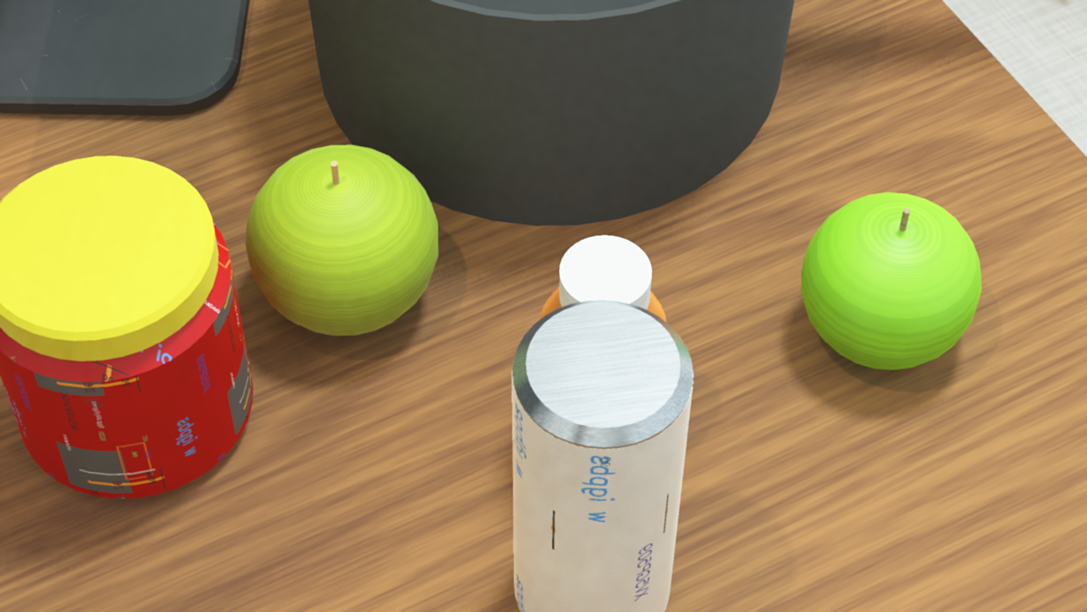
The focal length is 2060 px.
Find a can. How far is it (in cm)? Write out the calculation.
Pixel: (598, 458)
Edges: (512, 455), (684, 455)
Span in the image = 684 - 512 = 172 px
Actual span ≈ 5.2 cm
Distance = focal length * actual span / span in the image = 2060 * 5.2 / 172 = 62.3 cm
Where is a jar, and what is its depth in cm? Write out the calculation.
Pixel: (119, 328)
Edges: (85, 158), (147, 495)
Span in the image = sqrt((147 - 85)^2 + (495 - 158)^2) = 343 px
Actual span ≈ 11.9 cm
Distance = focal length * actual span / span in the image = 2060 * 11.9 / 343 = 71.5 cm
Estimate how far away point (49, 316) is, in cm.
65.6
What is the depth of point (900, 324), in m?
0.724
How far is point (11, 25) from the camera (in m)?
0.856
